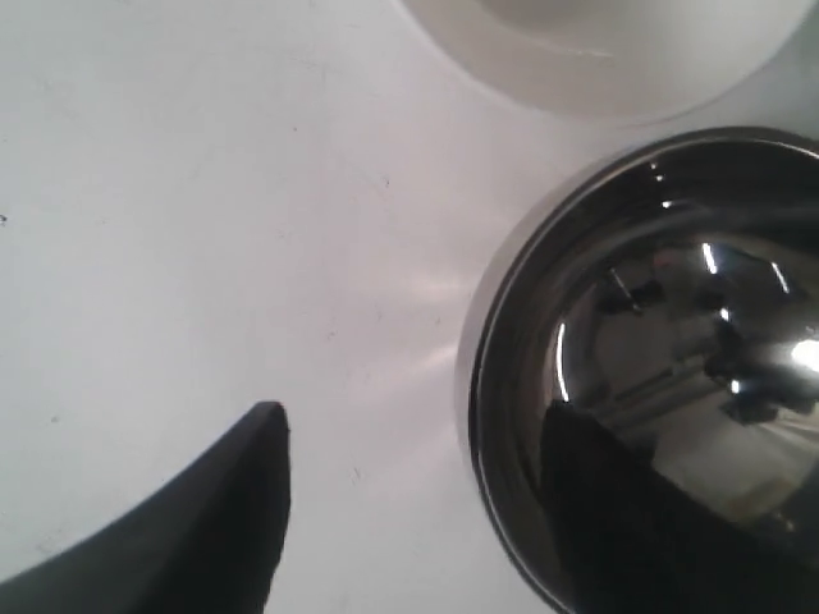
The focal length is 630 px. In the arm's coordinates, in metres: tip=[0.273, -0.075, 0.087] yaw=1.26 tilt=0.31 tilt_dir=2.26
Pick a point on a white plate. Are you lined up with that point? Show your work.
White plate: pixel (632, 60)
Where the gripper would land: (371, 359)
Error right in the picture ~ 0.073 m
Error up in the picture ~ 0.087 m
Picture right, in the arm's axes = (cos(yaw), sin(yaw)) = (cos(1.26), sin(1.26)) = (0.306, 0.952)
Picture up, in the arm's axes = (-sin(yaw), cos(yaw)) = (-0.952, 0.306)
Move = error right * picture right + error up * picture up = 0.073 * (0.306, 0.952) + 0.087 * (-0.952, 0.306) = (-0.060, 0.096) m
New position = tip + move = (0.273, -0.075) + (-0.060, 0.096) = (0.213, 0.021) m
Distance to move = sqrt((-0.060)**2 + 0.096**2) = 0.113 m
Lined up (within 0.02 m)? 0.113 >= 0.02, so no
